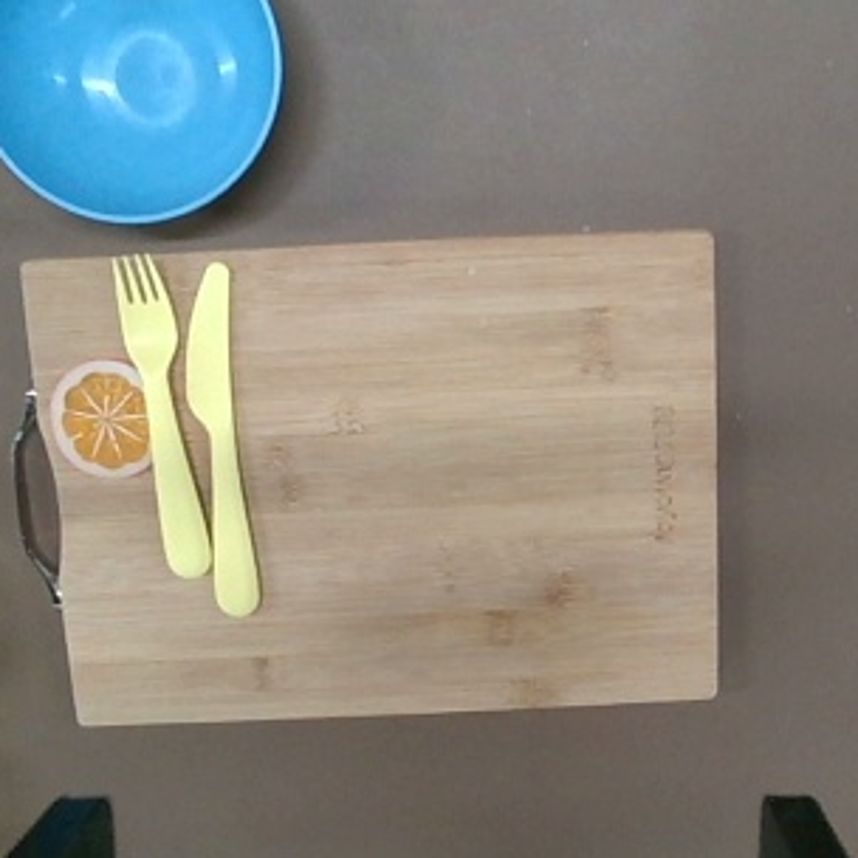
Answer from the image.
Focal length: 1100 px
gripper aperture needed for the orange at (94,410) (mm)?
47 mm

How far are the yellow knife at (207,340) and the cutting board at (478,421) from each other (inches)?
5.3 in

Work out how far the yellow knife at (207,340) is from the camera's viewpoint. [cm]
51.8 cm

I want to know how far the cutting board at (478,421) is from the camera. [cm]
52.9 cm

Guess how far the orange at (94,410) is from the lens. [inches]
20.6 in

